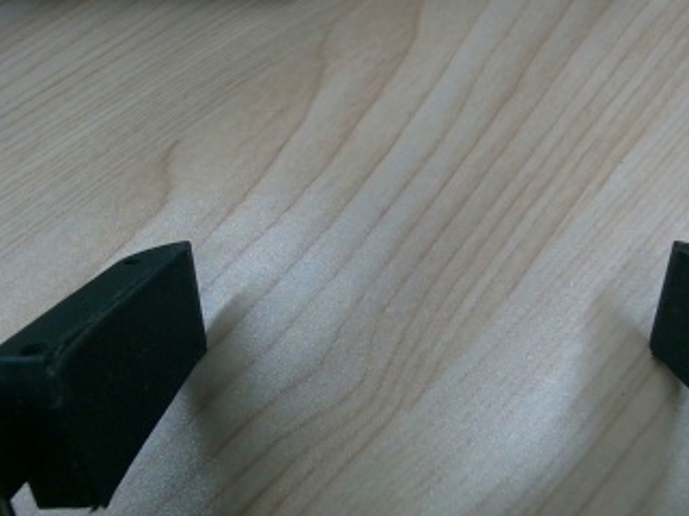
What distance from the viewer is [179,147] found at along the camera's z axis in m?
0.122

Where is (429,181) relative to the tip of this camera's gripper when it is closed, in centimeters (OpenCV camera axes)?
(0.0, -2.0, 0.1)

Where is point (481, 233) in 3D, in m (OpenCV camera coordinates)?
(0.031, -0.006, 0.105)

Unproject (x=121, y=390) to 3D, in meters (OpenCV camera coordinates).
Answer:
(-0.031, 0.019, 0.068)

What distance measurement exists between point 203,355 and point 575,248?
8.4 centimetres

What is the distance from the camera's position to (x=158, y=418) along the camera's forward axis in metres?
0.075

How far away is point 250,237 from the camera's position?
109mm

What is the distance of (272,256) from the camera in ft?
0.351

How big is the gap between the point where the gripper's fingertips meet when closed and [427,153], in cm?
2.8

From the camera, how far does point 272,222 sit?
11.1 cm

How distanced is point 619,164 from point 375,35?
75 mm

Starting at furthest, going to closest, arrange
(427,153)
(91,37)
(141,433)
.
(91,37)
(427,153)
(141,433)

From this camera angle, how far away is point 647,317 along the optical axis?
0.094 meters

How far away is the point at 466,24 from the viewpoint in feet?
0.431

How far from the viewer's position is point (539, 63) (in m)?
0.123

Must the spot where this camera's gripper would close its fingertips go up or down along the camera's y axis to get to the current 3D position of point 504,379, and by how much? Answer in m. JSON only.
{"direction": "down", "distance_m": 0.022}

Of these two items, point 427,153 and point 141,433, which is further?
point 427,153

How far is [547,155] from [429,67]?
4.1 centimetres

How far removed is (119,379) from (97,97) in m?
0.093

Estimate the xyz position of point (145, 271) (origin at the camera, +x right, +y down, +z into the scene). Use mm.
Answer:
(-31, 2, 76)

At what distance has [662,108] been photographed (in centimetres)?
11.4

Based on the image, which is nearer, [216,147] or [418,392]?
[418,392]

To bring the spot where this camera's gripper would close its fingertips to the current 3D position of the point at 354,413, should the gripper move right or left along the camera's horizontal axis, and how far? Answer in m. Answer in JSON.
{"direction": "left", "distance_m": 0.018}

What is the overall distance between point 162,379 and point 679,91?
14.0cm

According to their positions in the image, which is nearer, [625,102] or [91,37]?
[625,102]

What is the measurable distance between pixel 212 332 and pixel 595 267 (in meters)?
0.084

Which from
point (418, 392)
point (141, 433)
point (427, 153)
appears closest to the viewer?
point (141, 433)
